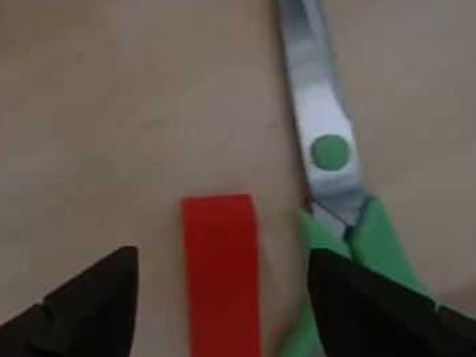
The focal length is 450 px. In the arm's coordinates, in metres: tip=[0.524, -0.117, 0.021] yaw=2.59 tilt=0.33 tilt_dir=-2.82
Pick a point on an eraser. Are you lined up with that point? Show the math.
Eraser: pixel (222, 281)
Spot straight below the gripper: (211, 255)
Offset right in the image ≈ 0.003 m
Offset up in the image ≈ -0.007 m
Image right, in the arm's axes = (cos(yaw), sin(yaw)) = (cos(2.59), sin(2.59)) = (-0.852, 0.524)
Image up, in the arm's axes = (-sin(yaw), cos(yaw)) = (-0.524, -0.852)
Move = offset right × image right + offset up × image up = 0.003 × (-0.852, 0.524) + (-0.007) × (-0.524, -0.852) = (0.001, 0.008) m
Target = tip + move = (0.524, -0.117) + (0.001, 0.008) = (0.525, -0.109) m
Distance to move = √(0.001² + 0.008²) = 0.008 m
Lined up (within 0.02 m)? 0.008 < 0.02, so yes
